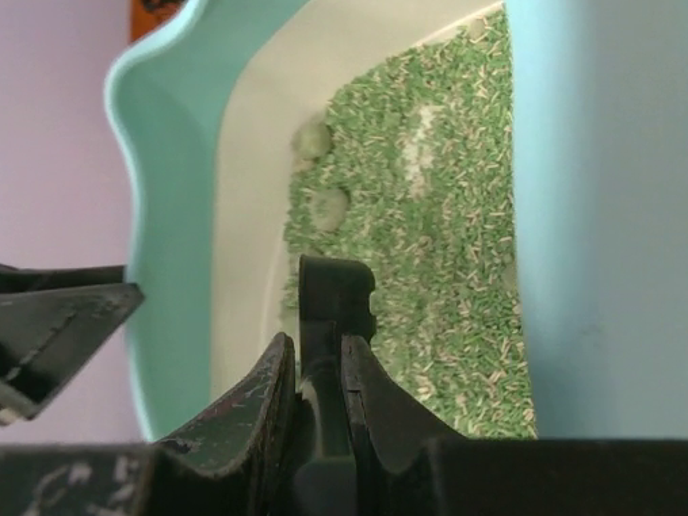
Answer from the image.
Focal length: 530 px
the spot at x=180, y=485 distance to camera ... 3.8cm
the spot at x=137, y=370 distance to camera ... 31.4cm
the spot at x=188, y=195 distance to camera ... 36.2cm
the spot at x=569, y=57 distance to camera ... 12.3cm
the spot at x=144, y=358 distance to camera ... 31.9cm
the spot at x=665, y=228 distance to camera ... 12.6cm
